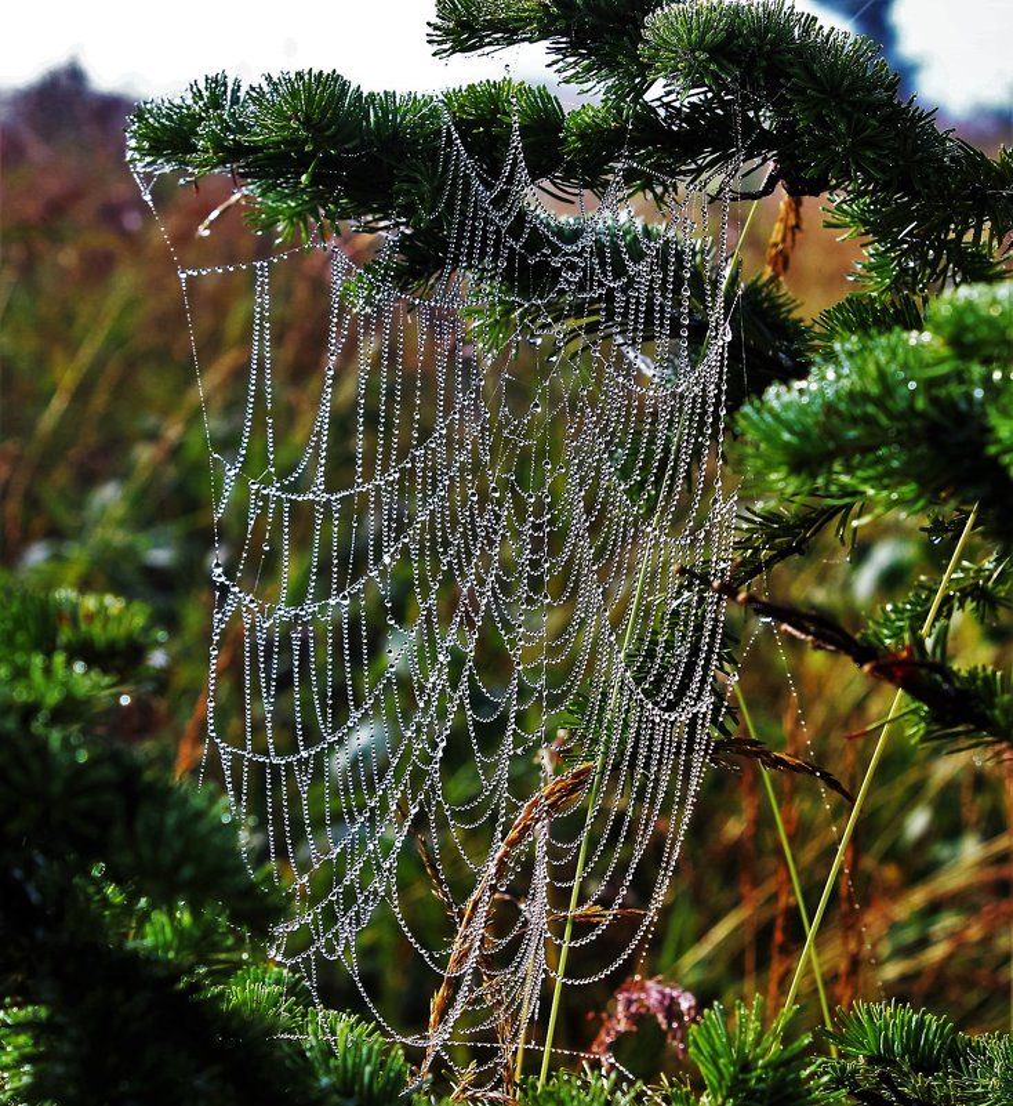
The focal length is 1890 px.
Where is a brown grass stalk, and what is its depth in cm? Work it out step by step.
Pixel: (494, 874)
Edges: (423, 1070), (583, 764)
Apparent size = sqrt((583 - 423)^2 + (1070 - 764)^2) = 345 px
Actual size ≈ 11.1 cm
Distance = focal length * actual size / apparent size = 1890 * 11.1 / 345 = 60.8 cm
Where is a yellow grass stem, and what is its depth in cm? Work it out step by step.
Pixel: (871, 769)
Edges: (784, 1005), (975, 504)
Apparent size = sqrt((975 - 784)^2 + (1005 - 504)^2) = 536 px
Actual size ≈ 16.8 cm
Distance = focal length * actual size / apparent size = 1890 * 16.8 / 536 = 59.2 cm
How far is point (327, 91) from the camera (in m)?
0.610
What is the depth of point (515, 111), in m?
0.629
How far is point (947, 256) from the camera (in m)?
0.629
